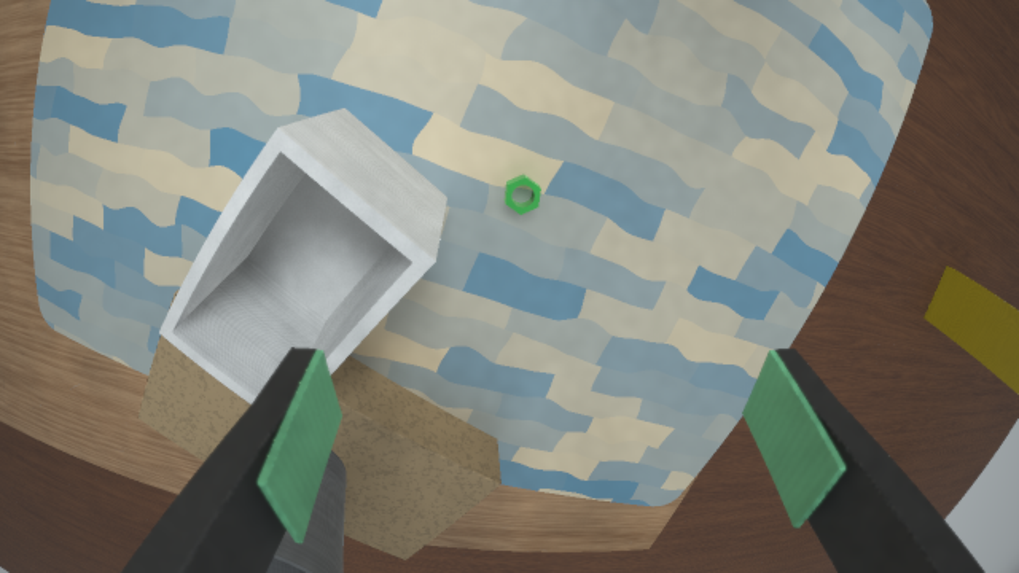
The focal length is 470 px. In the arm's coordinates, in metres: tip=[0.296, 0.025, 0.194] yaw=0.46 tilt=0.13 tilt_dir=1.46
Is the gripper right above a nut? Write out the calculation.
Nut: pixel (529, 202)
Where the gripper would land: (502, 194)
Error right in the image: about 0.012 m
Error up in the image: about -0.003 m
Image right, in the arm's axes = (cos(yaw), sin(yaw)) = (cos(0.46), sin(0.46)) = (0.896, 0.444)
Image up, in the arm's axes = (-sin(yaw), cos(yaw)) = (-0.444, 0.896)
Move = error right * image right + error up * image up = 0.012 * (0.896, 0.444) + (-0.003) * (-0.444, 0.896) = (0.012, 0.003) m
New position = tip + move = (0.296, 0.025) + (0.012, 0.003) = (0.308, 0.028) m
Length of the move = sqrt(0.012^2 + 0.003^2) = 0.012 m
Lined up (within 0.02 m)? 0.012 < 0.02, so yes
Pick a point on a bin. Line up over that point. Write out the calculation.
Bin: pixel (306, 252)
Where the gripper would land: (502, 194)
Error right in the image: about -0.102 m
Error up in the image: about -0.026 m
Image right, in the arm's axes = (cos(yaw), sin(yaw)) = (cos(0.46), sin(0.46)) = (0.896, 0.444)
Image up, in the arm's axes = (-sin(yaw), cos(yaw)) = (-0.444, 0.896)
Move = error right * image right + error up * image up = -0.102 * (0.896, 0.444) + (-0.026) * (-0.444, 0.896) = (-0.080, -0.069) m
New position = tip + move = (0.296, 0.025) + (-0.080, -0.069) = (0.216, -0.044) m
Length of the move = sqrt((-0.080)^2 + (-0.069)^2) = 0.106 m
Lined up before moving (within 0.02 m)? 0.106 >= 0.02, so no
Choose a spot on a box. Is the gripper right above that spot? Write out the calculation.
Box: pixel (376, 444)
Where the gripper would land: (502, 194)
Error right in the image: about -0.070 m
Error up in the image: about -0.124 m
Image right, in the arm's axes = (cos(yaw), sin(yaw)) = (cos(0.46), sin(0.46)) = (0.896, 0.444)
Image up, in the arm's axes = (-sin(yaw), cos(yaw)) = (-0.444, 0.896)
Move = error right * image right + error up * image up = -0.070 * (0.896, 0.444) + (-0.124) * (-0.444, 0.896) = (-0.008, -0.142) m
New position = tip + move = (0.296, 0.025) + (-0.008, -0.142) = (0.288, -0.117) m
Length of the move = sqrt((-0.008)^2 + (-0.142)^2) = 0.142 m
Lined up (within 0.02 m)? 0.142 >= 0.02, so no
